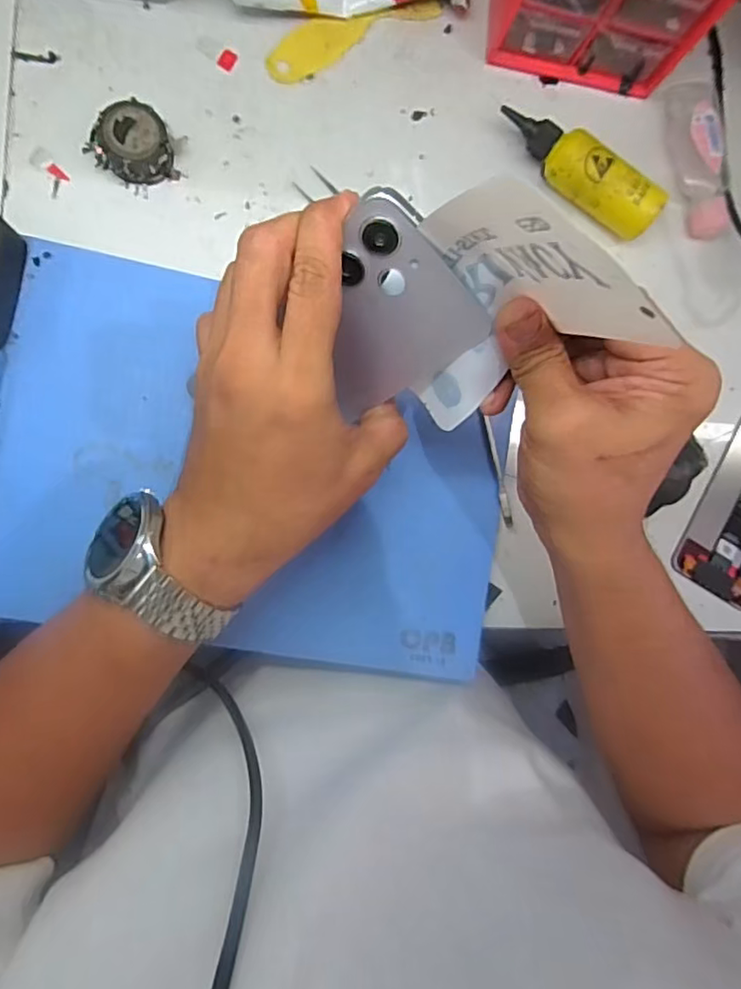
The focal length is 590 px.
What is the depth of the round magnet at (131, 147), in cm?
35.0
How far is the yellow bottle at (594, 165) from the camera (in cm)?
38.7
